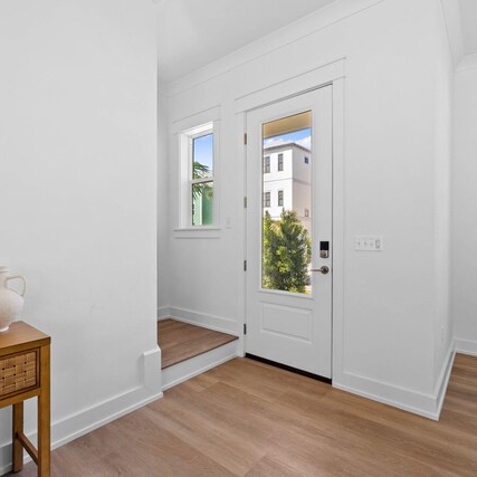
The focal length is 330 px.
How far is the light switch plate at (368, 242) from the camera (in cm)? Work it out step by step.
Opposite edges: (354, 243), (383, 243)
True size ≈ 20.3 cm
Size in pixels = 383 − 354 = 29 px
Depth = focal length × true size / size in pixels = 330 × 20.3 / 29 = 231.0 cm
